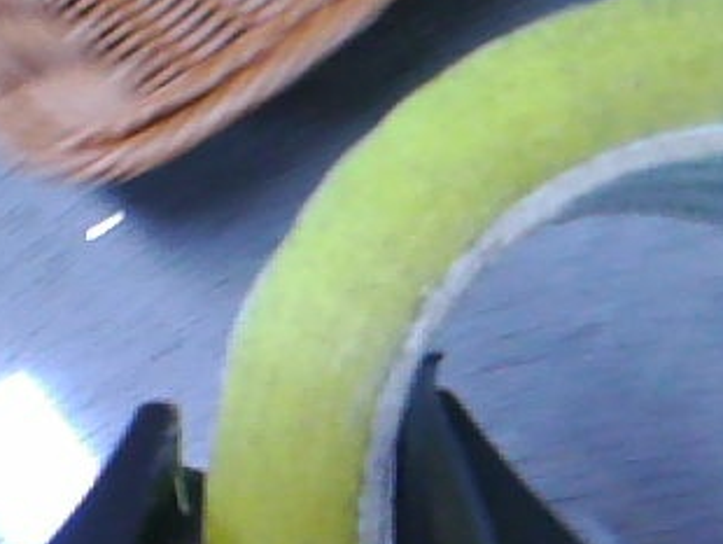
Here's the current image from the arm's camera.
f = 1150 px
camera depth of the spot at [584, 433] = 29.8 cm
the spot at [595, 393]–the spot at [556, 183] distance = 19.3 cm
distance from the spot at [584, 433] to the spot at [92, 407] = 12.7 cm
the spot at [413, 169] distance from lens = 11.7 cm
